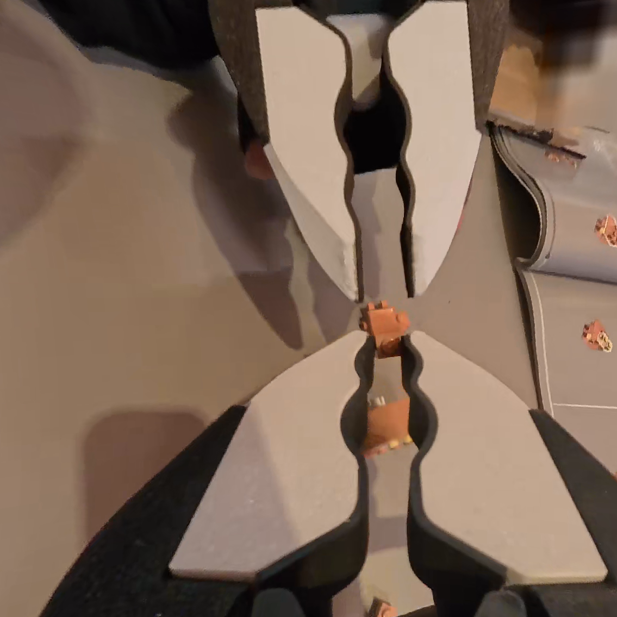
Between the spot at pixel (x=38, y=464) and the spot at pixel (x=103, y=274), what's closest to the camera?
The spot at pixel (x=38, y=464)
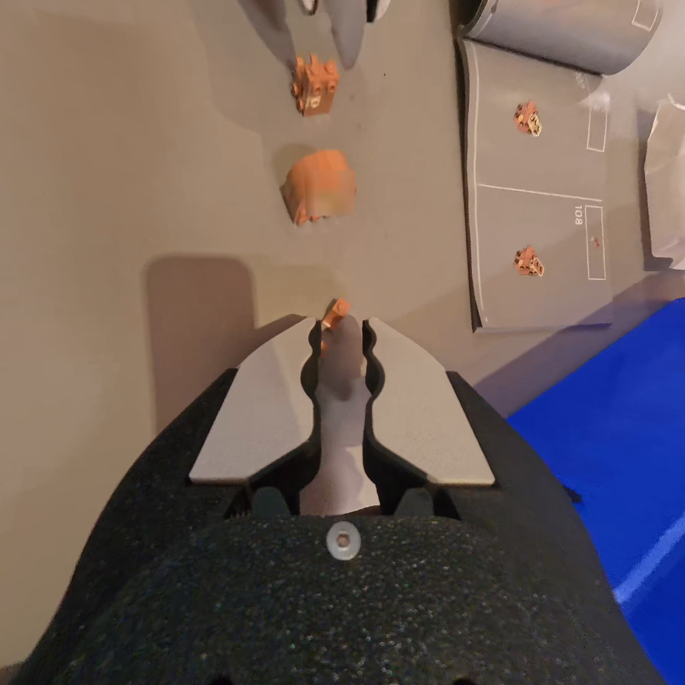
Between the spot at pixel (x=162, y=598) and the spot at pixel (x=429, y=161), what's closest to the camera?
The spot at pixel (x=162, y=598)
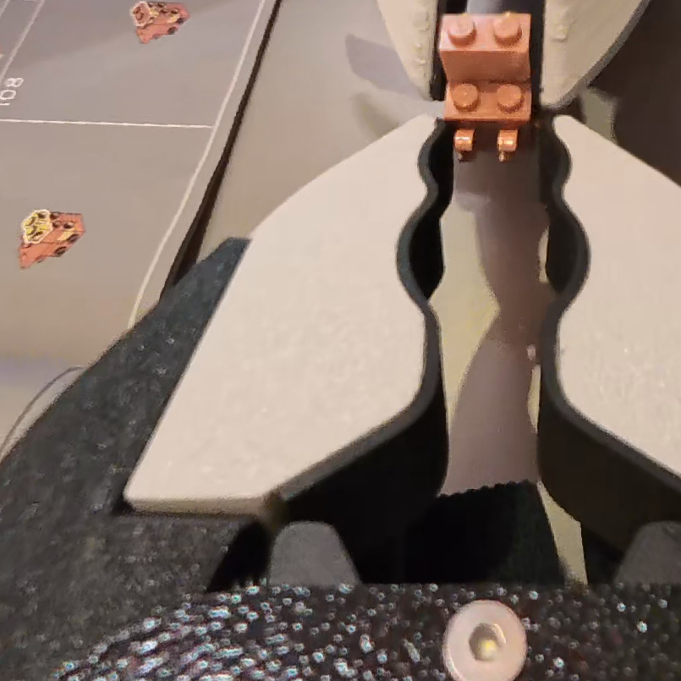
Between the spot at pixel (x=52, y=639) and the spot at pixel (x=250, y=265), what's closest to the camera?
The spot at pixel (x=52, y=639)
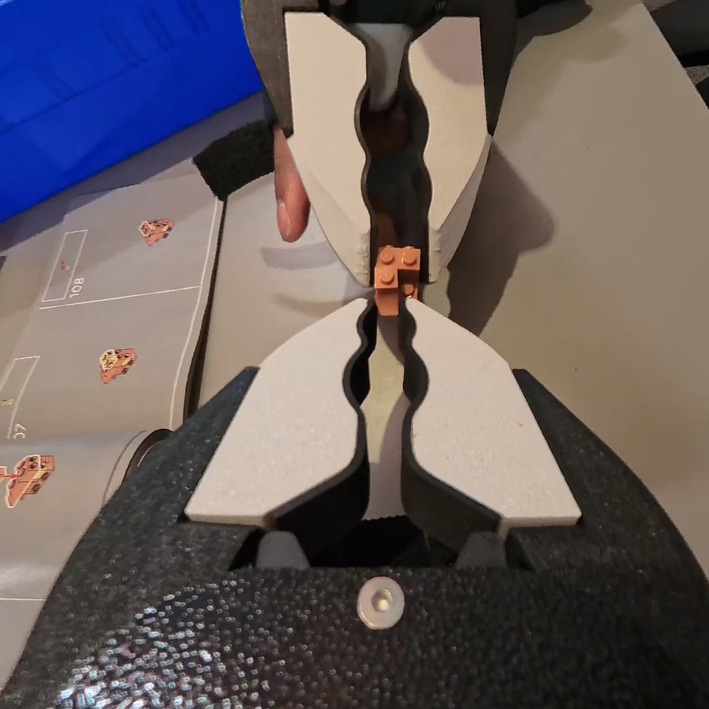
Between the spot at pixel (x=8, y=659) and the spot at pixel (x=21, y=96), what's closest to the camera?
The spot at pixel (x=8, y=659)
